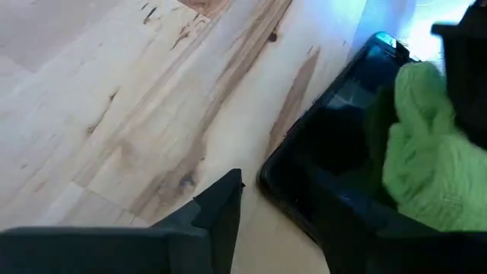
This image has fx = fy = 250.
Input: Is the microfiber cloth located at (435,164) within 2 inches of the gripper's line of approach? Format: JSON
Output: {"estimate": false}
Input: What planar nudge makes the fingers point straight at the dark phone located at (325,144) (inches)? Format: JSON Use signs: + is right and up.
Output: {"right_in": 1.3, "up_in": 0.3}
Input: Ignoring left-right and up-down, how far ahead of the fingers along the tool axis is the microfiber cloth (inches)? Format: JSON
Output: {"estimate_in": 0.3}
Input: How far must the jaws travel forward to reach the level of the dark phone located at (325,144) (inches)? Format: JSON
Output: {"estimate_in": 1.1}
